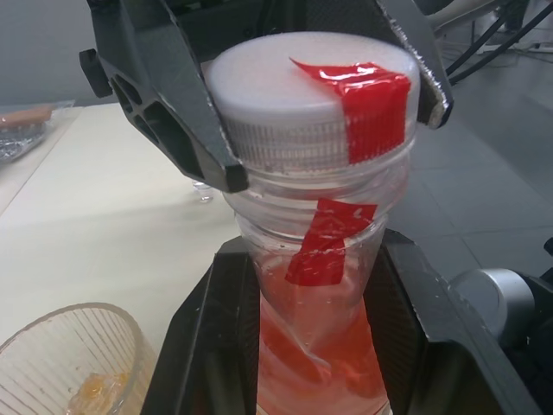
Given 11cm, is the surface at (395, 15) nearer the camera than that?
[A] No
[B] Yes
B
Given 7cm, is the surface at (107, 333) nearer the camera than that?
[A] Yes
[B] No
B
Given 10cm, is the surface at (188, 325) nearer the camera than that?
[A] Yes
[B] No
A
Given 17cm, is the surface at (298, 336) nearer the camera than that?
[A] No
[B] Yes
B
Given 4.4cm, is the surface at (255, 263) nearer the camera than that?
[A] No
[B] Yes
A
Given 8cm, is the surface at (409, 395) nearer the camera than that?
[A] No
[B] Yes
B
